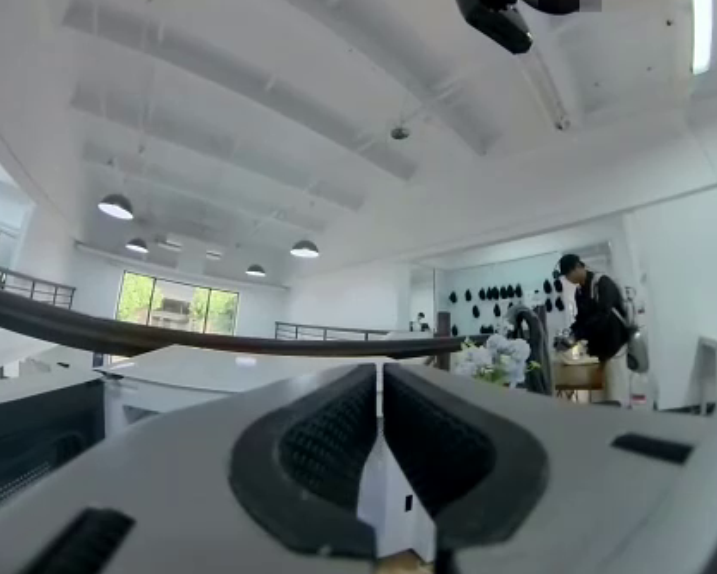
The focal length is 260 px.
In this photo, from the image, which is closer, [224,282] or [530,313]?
[530,313]

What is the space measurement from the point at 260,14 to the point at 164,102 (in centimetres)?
198.1

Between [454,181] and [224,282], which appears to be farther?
[224,282]

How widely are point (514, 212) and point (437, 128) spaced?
4.896 feet

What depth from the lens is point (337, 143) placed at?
125.03 inches

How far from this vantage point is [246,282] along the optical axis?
599.5 centimetres

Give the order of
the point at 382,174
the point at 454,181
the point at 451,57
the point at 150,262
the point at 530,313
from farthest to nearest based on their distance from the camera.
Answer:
the point at 150,262 > the point at 382,174 > the point at 454,181 > the point at 451,57 > the point at 530,313

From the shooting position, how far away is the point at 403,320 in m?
4.586

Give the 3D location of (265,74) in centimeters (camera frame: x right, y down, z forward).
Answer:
(-112.4, -237.4, 226.8)

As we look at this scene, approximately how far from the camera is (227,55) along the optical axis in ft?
6.471

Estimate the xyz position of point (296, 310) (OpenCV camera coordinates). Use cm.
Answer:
(-139.9, 54.6, 591.6)

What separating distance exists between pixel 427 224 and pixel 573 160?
7.314 feet

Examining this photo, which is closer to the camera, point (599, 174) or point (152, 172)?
point (599, 174)

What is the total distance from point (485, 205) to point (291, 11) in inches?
123.80

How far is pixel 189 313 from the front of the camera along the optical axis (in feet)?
18.044

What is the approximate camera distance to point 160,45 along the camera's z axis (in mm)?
1683

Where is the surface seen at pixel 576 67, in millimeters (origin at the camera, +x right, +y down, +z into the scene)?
(2200, -2075, 1478)

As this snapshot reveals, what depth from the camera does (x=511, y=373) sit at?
44.3cm

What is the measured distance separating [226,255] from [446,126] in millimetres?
5498

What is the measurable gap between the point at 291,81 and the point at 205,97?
120.1 cm

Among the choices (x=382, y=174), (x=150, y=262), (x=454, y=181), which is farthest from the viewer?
(x=150, y=262)

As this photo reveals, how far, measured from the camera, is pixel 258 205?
5121 millimetres

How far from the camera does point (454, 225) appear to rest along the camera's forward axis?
3.481m
